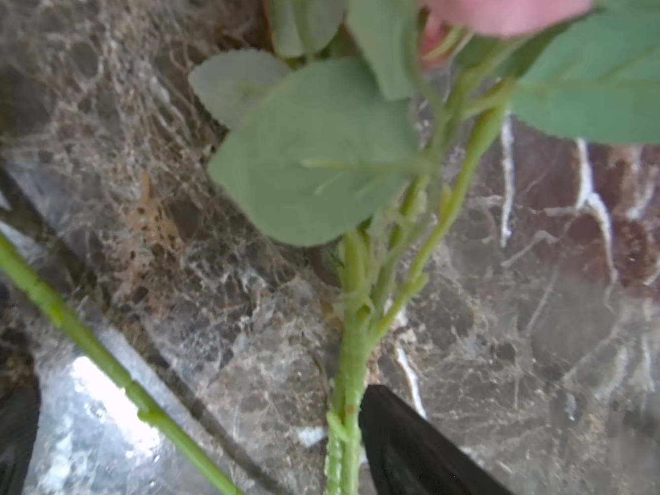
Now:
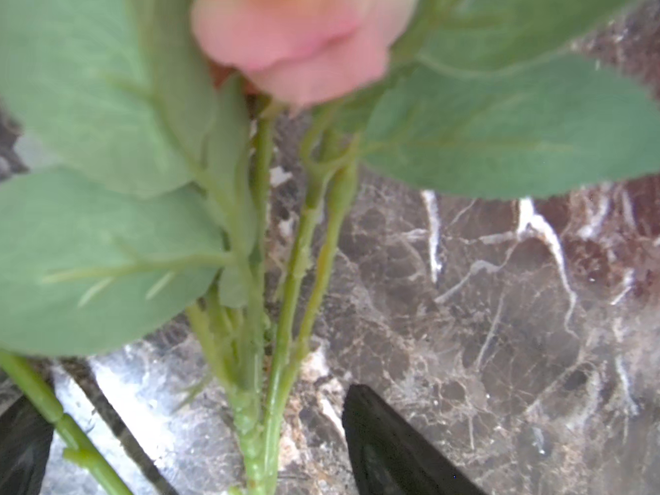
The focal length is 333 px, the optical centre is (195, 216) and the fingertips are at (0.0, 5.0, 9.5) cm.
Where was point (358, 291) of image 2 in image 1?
[441, 248]
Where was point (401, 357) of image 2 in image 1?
[467, 315]
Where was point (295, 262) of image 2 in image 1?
[409, 207]
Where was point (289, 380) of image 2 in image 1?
[380, 323]
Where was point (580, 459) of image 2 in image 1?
[602, 429]
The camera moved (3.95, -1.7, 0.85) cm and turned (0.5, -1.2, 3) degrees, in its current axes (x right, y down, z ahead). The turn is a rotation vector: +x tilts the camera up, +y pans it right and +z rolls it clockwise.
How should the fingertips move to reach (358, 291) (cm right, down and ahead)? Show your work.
Match in image 1: (441, 248)
Lens distortion: small
Corrected for the turn = (441, 248) rotated by (-0.5, 1.2, -3) degrees = (454, 238)
Parallax in x = 454 − 358 = 96 px
Pixels from centre = 454 − 195 = 259 px
Depth = (focal length × move right − pixels from centre × move ahead) / parallax = (333 × 3.95 − 259 × 0.85) / 96 = (1315.35 − 220.15) / 96 = 1095.2 / 96 = 11.4 cm
Right of the camera ≈ 5.7 cm
Down from the camera ≈ 2.4 cm
Offset = (right, down, depth) − fingertips = (5.7, 2.4, 11.4) − (0.0, 5.0, 9.5) = (5.7, -2.6, 1.9) cm
Between the fingers? no
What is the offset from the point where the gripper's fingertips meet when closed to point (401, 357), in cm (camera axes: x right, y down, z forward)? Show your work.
Match in image 1: (467, 315)
Lens distortion: small
Corrected for the turn = (467, 315) rotated by (-0.5, 1.2, -3) degrees = (485, 305)
Parallax in x = 485 − 401 = 84 px
Pixels from centre = 485 − 195 = 290 px
Depth = (focal length × move right − pixels from centre × move ahead) / parallax = (333 × 3.95 − 290 × 0.85) / 84 = (1315.35 − 246.5) / 84 = 1068.85 / 84 = 12.7 cm
Right of the camera ≈ 7.9 cm
Down from the camera ≈ 5.0 cm
Offset = (right, down, depth) − fingertips = (7.9, 5.0, 12.7) − (0.0, 5.0, 9.5) = (7.9, 0.0, 3.2) cm
Between the fingers? no
